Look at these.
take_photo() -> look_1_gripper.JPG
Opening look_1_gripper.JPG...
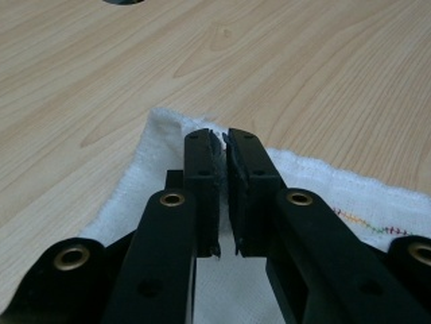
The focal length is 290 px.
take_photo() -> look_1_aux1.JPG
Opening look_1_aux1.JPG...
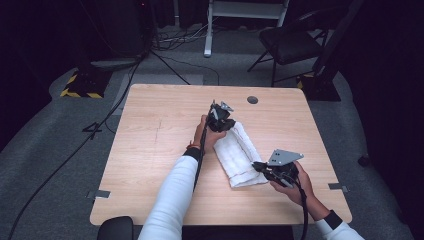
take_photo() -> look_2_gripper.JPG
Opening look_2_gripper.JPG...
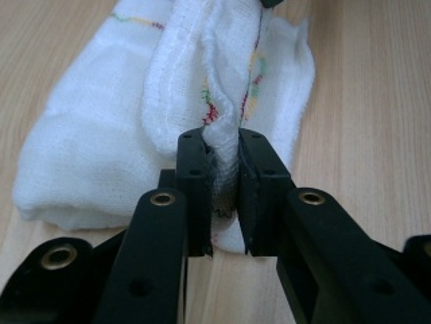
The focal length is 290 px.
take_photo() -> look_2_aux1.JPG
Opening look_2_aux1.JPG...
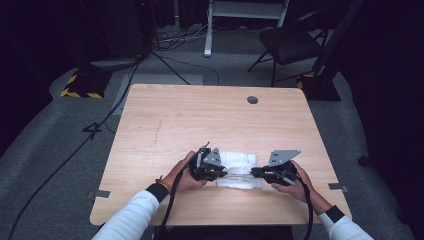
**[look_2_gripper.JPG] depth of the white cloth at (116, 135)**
4.2 inches

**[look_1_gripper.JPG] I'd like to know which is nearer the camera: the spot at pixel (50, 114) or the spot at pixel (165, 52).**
the spot at pixel (50, 114)

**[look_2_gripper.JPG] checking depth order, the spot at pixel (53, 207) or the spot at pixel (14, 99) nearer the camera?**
the spot at pixel (53, 207)

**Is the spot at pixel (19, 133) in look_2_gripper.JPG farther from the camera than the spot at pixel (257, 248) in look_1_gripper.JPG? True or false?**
true

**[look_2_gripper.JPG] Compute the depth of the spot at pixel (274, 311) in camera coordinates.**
5.0 inches

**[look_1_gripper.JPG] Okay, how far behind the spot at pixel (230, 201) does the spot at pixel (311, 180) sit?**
2.8 inches

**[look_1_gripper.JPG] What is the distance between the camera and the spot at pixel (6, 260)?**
5.0 inches

